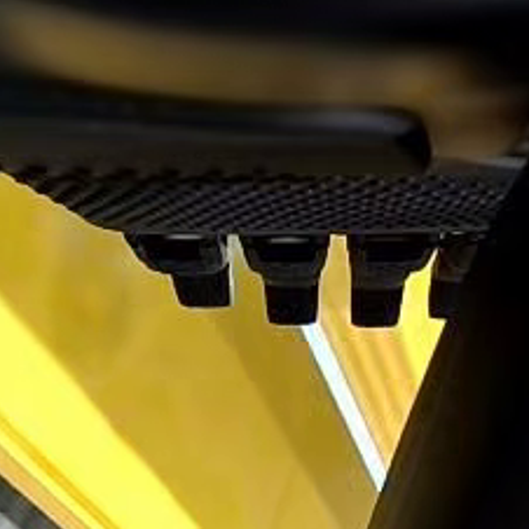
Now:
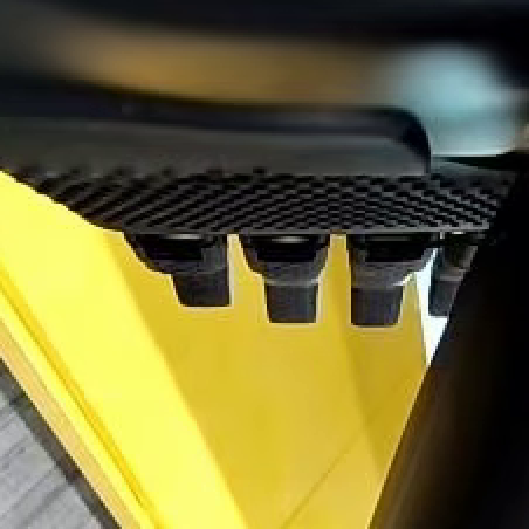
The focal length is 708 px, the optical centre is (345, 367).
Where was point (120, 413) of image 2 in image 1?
[123, 508]
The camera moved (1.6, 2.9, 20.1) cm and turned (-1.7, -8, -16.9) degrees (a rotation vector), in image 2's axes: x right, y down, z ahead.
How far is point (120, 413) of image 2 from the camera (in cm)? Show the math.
In image 1: (123, 508)
Lens distortion: small
With the camera's turn undone = (123, 508) rotated by (1.7, 8, 16.9) degrees = (200, 428)
Parallax in x = 200 - 120 = 80 px
Pixels from centre = 200 - 345 = -145 px
Depth = (focal length * move right - pixels from centre * move ahead) / parallax = (708 * 1.6 - (-145) * 20.1) / 80 = (1132.8 - (-2914.5)) / 80 = 4047.3 / 80 = 50.6 cm
